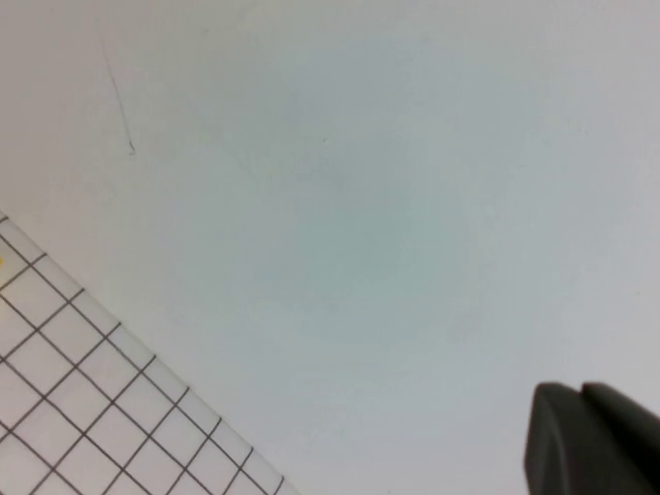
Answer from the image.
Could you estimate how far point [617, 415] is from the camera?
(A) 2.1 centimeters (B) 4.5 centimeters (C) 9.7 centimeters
C
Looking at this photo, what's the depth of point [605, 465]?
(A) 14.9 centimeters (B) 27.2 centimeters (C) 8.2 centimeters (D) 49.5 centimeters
C
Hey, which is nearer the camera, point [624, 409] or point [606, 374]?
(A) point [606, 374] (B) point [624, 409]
B
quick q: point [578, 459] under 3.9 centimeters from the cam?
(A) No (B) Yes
A
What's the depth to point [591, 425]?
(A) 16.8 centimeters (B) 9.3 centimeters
B
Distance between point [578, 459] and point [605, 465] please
0.4 centimeters
